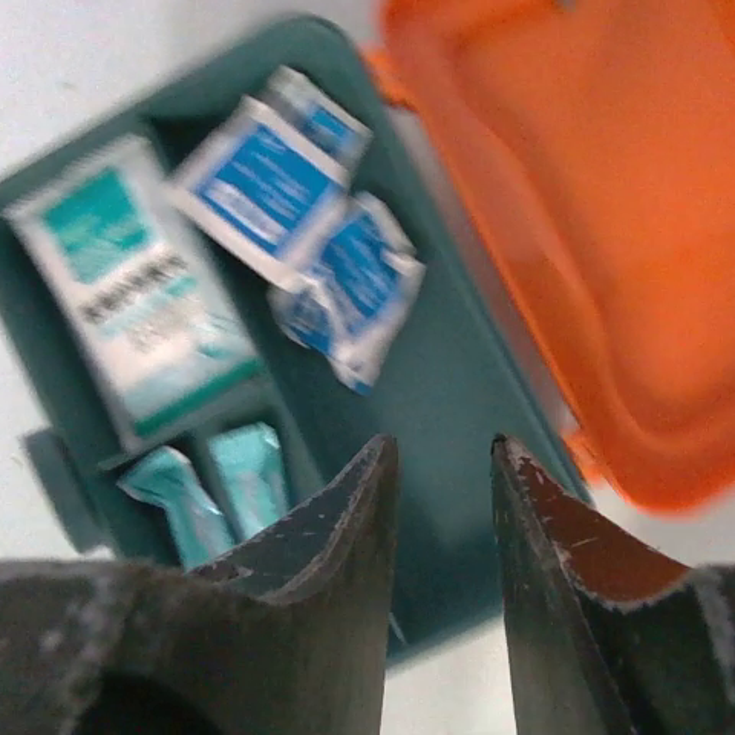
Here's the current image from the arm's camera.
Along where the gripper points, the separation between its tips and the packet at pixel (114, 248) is 10.4 cm.
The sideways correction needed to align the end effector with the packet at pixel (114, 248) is 12.1 cm to the left.
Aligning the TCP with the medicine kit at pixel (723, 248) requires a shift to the right.
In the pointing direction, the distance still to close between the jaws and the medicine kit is 12.1 cm.
